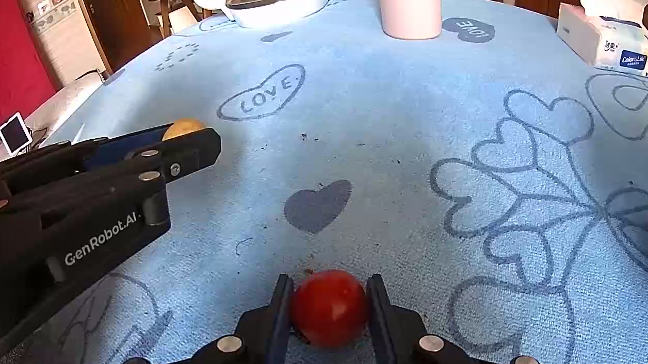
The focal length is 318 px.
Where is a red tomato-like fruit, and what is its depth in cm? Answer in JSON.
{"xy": [329, 313], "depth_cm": 10.4}
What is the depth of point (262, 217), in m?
0.163
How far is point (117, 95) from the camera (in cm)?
30.1
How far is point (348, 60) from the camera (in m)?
0.257
